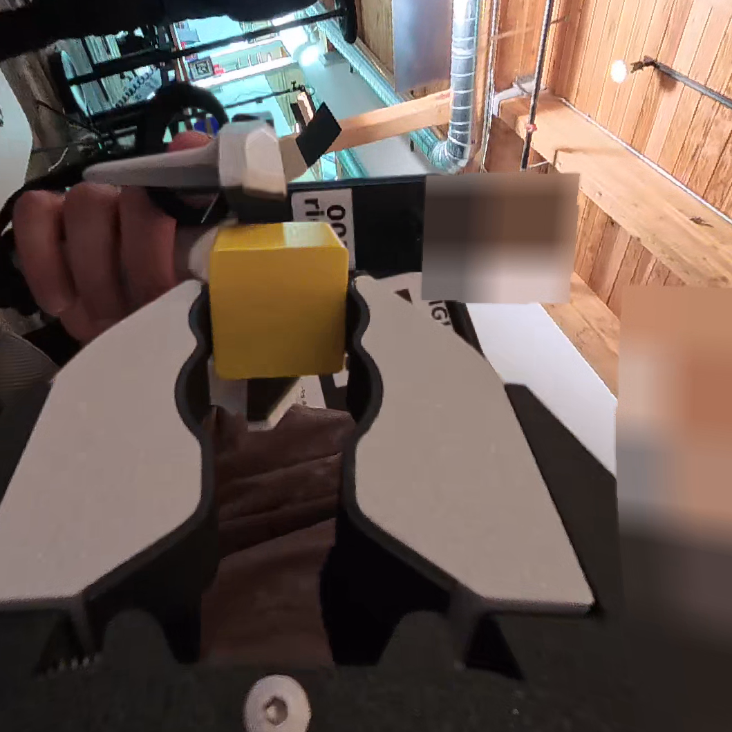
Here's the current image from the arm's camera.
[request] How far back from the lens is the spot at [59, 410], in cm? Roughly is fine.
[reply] 8
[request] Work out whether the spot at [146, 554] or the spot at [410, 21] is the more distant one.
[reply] spot at [410, 21]
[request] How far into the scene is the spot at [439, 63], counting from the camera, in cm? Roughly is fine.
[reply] 447
